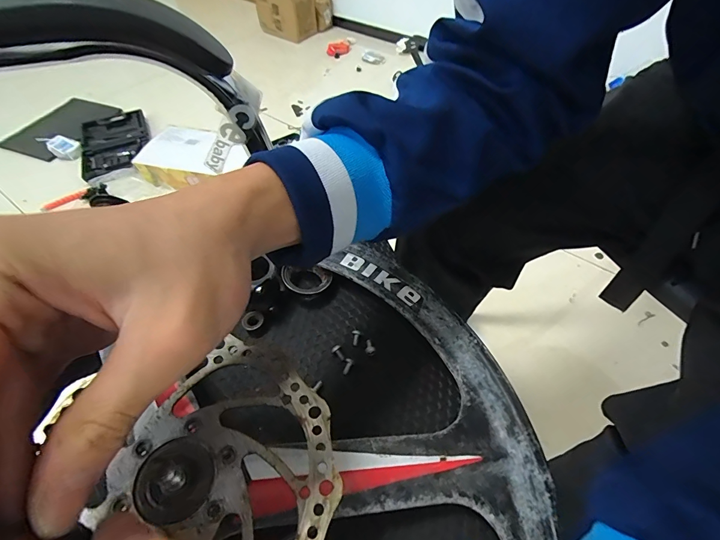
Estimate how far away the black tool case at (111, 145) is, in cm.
118.0
